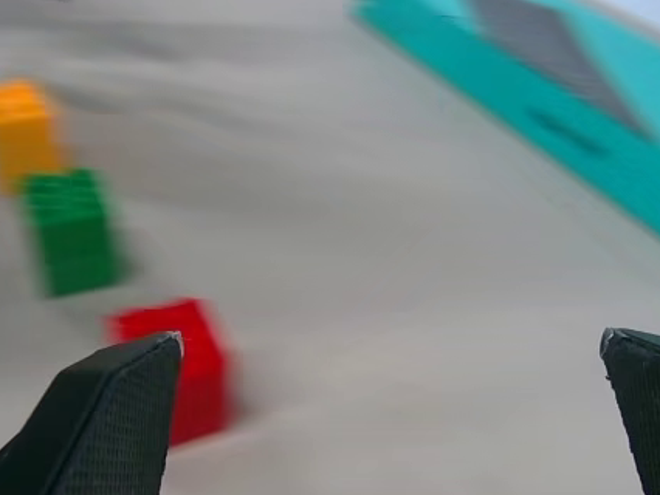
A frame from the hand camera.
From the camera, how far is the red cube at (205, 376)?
166 millimetres

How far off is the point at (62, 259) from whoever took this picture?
209 millimetres

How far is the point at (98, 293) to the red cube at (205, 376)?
75 millimetres

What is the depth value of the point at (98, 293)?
220 millimetres

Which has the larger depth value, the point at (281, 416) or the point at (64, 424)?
The point at (281, 416)

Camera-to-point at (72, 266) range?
213 millimetres

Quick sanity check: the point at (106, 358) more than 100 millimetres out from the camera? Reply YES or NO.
NO

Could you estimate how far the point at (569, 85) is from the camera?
331 millimetres

